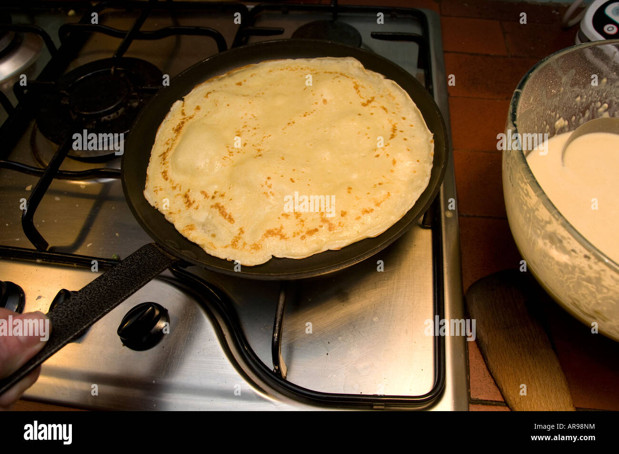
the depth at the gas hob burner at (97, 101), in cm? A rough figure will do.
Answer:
45 cm
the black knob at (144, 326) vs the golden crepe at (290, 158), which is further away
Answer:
The golden crepe
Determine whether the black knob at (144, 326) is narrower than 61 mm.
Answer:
Yes
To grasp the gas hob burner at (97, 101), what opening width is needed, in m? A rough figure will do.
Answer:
0.08 m
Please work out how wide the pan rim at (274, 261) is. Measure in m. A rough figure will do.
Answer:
0.23 m
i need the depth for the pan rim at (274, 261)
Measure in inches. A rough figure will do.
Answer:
15 in
